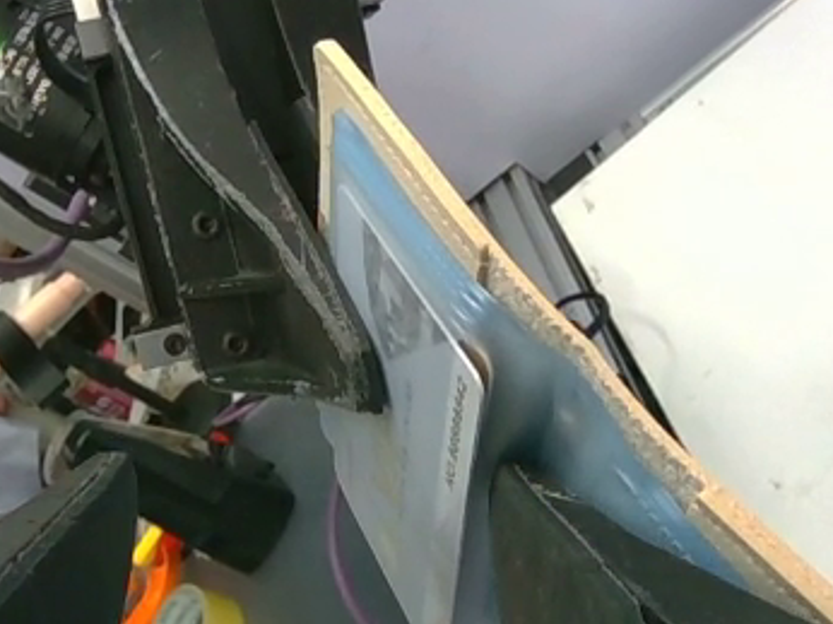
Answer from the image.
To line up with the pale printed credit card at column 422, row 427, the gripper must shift right.
